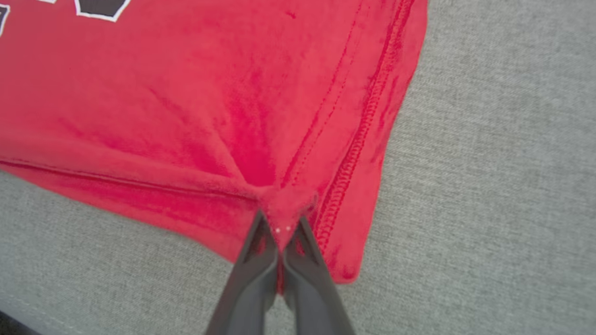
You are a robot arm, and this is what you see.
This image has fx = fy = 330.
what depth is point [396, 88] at around 6.0 in
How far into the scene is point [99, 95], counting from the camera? around 6.4 in
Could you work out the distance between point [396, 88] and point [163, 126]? around 4.3 in
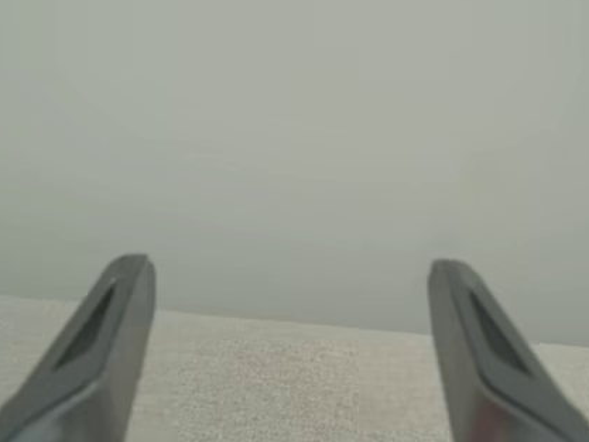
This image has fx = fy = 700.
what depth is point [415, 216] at around 25.8 in
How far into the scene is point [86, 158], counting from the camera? around 26.4 in
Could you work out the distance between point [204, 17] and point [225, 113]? around 3.4 in
